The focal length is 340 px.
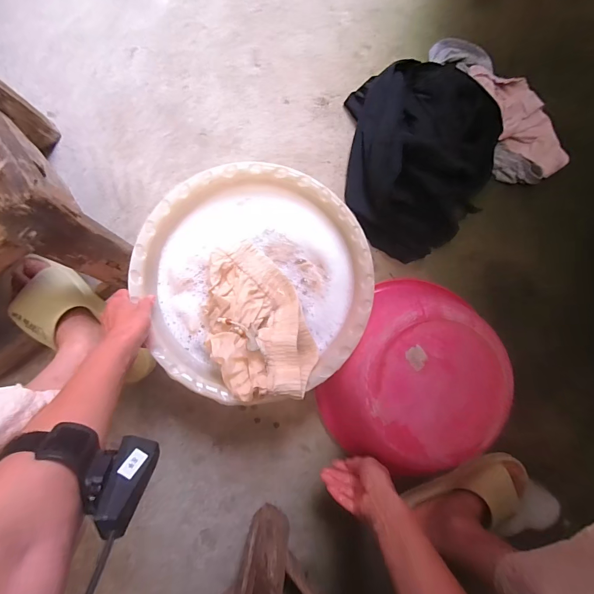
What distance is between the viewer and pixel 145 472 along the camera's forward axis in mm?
286

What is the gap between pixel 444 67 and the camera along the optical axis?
661mm

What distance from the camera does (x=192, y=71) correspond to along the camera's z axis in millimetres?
673

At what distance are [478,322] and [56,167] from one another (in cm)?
78.0

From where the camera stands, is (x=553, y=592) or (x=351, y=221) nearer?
(x=553, y=592)

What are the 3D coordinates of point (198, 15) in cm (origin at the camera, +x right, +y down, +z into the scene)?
(-19.8, -56.5, 68.8)

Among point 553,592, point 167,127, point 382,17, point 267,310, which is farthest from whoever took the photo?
point 382,17

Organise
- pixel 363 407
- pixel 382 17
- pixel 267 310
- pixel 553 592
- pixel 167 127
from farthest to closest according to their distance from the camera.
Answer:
1. pixel 382 17
2. pixel 167 127
3. pixel 267 310
4. pixel 363 407
5. pixel 553 592

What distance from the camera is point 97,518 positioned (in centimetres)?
24.9

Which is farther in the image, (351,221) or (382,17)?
(382,17)

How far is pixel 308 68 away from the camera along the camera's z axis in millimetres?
690

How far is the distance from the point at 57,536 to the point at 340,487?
1.319ft

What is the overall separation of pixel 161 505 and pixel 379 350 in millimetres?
468

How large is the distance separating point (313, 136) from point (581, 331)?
2.077ft

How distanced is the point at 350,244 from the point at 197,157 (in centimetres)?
34.9

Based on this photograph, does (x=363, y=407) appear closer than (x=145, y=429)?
Yes

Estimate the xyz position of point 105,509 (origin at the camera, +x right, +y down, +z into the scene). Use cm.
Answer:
(-14.1, 15.7, 25.4)

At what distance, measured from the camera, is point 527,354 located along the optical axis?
0.667m

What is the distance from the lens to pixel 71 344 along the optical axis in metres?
0.470

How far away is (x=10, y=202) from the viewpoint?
35.3 centimetres

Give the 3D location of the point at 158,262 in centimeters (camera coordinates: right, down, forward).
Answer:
(-22.1, -5.5, 54.7)

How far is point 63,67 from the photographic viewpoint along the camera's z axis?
652mm

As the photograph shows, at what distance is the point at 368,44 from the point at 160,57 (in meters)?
0.418
